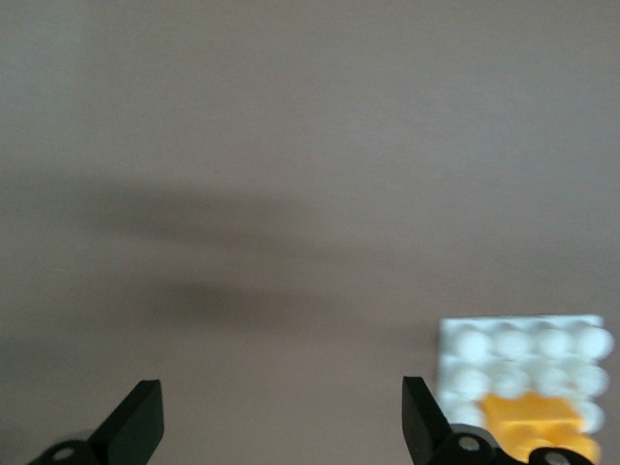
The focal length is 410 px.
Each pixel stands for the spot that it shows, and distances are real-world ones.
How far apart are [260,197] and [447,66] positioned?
165 millimetres

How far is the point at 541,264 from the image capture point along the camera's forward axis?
1.045 feet

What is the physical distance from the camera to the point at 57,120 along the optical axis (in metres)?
0.285

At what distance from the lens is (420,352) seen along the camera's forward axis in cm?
32.7

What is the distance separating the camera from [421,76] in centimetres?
29.1

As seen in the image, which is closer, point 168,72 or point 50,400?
point 168,72

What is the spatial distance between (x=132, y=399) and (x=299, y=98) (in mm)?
223

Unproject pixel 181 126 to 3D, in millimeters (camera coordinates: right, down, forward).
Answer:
(-92, -76, 290)

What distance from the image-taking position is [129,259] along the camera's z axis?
0.304 meters

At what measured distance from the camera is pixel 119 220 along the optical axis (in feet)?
0.980

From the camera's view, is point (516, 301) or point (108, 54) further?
point (516, 301)

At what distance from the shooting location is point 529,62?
0.292m

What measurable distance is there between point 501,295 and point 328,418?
0.564 ft

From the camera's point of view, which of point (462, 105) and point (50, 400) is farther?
point (50, 400)

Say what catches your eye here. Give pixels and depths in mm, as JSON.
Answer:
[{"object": "yellow block", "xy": [537, 422], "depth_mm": 297}]

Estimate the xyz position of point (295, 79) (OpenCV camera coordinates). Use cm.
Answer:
(-1.0, -10.9, 28.7)

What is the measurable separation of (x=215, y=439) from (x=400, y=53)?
333 millimetres

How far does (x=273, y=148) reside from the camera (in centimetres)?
29.5
